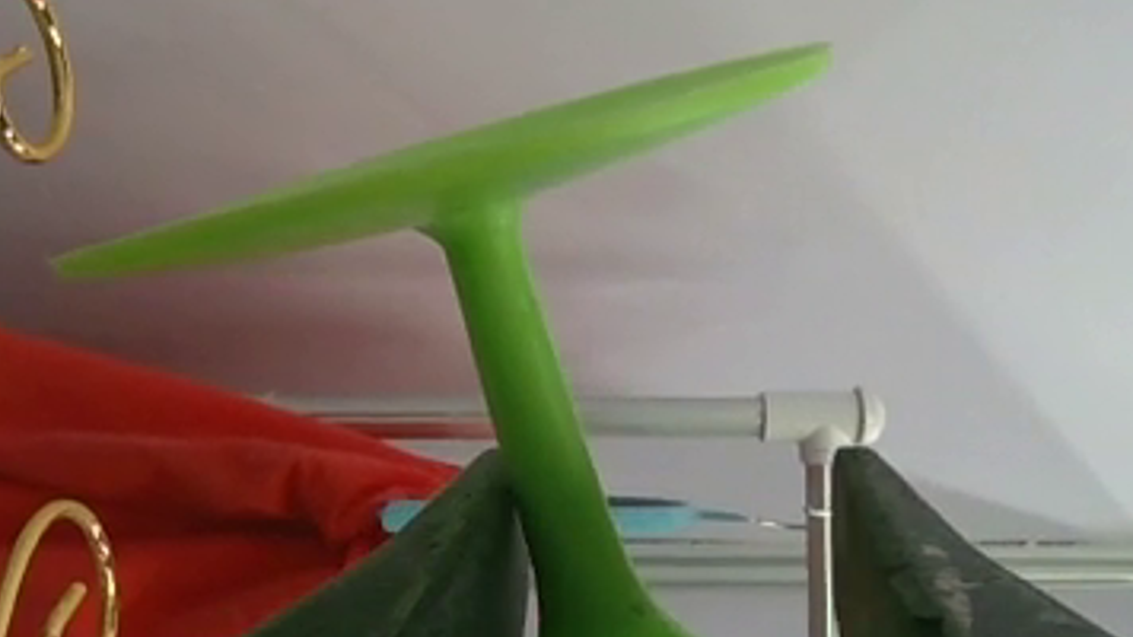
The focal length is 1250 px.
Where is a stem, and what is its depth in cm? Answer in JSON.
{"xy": [587, 578], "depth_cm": 13.1}
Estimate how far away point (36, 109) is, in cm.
53.4
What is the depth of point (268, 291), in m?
0.654
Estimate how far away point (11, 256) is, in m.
0.613
